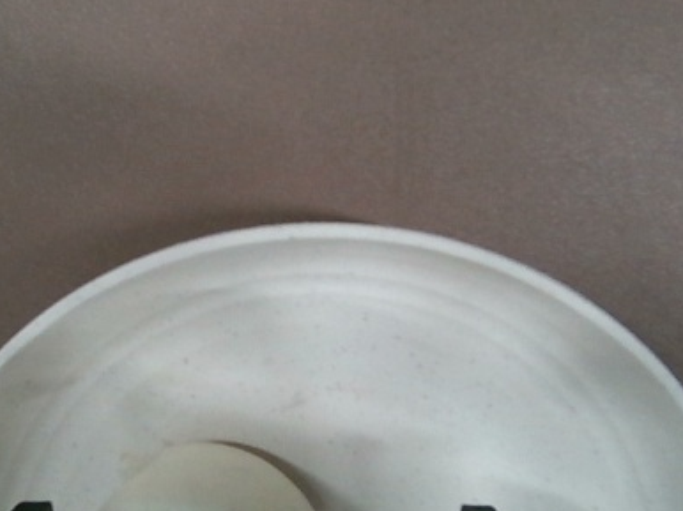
[INFO] lens-to-plate seen at column 471, row 368 distance: 16 cm.
[INFO] camera depth of the spot at column 236, row 289: 15 cm.
[INFO] measured depth of the spot at column 6, row 427: 15 cm.
[INFO] the spot at column 660, row 22 depth from viewpoint: 16 cm.
[INFO] lens-to-spot at column 508, row 423 distance: 17 cm.
[INFO] distance from camera to the spot at column 611, row 92: 16 cm.
[INFO] distance camera to the spot at column 250, row 343: 16 cm.
